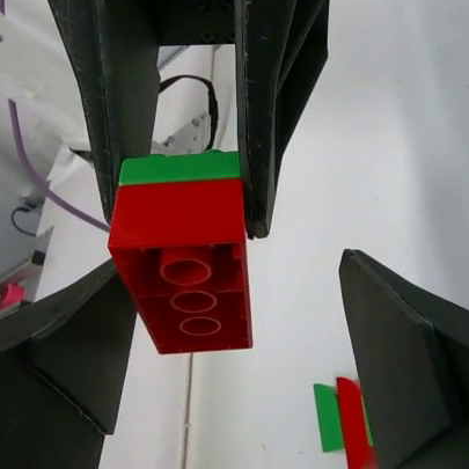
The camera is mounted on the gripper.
Distance from the end of the fingers to the red lego at (x=176, y=240), please. Give it in inches. Roughly is fine.
Approx. 2 inches
Is the green brick at (x=212, y=165) less than 1.2 inches from where the fingers end? Reply YES or NO.
NO
